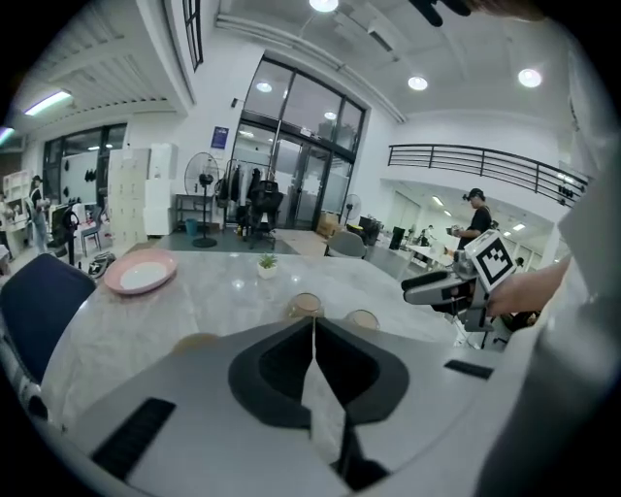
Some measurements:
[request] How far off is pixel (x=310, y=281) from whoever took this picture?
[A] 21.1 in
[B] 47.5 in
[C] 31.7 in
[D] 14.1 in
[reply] [A]
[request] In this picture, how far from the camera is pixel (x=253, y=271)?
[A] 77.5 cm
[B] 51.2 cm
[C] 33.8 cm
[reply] [B]
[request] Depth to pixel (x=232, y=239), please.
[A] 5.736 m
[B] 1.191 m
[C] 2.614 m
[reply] [C]
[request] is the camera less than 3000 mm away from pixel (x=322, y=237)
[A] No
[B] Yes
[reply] [A]
